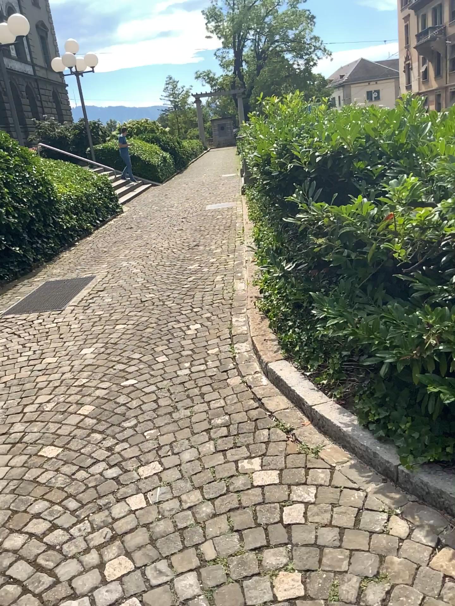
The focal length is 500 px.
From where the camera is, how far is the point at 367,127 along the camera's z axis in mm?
2539

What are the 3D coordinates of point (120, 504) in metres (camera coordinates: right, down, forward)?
(-0.45, 0.88, 2.13)

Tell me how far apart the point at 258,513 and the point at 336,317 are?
3.07ft

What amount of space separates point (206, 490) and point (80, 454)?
2.43ft

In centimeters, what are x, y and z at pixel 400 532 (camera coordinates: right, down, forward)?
(60, 82, 174)

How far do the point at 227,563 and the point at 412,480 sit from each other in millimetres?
792

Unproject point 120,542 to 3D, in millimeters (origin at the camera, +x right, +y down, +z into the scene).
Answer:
(-401, 934, 1915)

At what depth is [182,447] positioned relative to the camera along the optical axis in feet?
8.11

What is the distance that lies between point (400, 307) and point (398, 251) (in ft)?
0.84

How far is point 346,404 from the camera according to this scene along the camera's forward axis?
8.12 feet

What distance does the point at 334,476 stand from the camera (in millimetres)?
2094

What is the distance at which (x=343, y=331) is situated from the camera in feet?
7.73

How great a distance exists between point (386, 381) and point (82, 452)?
59.6 inches

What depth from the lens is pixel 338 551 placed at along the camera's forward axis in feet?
5.65

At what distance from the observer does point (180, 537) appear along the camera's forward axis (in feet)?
6.22

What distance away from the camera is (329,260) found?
270cm

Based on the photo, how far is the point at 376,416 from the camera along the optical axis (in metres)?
2.24
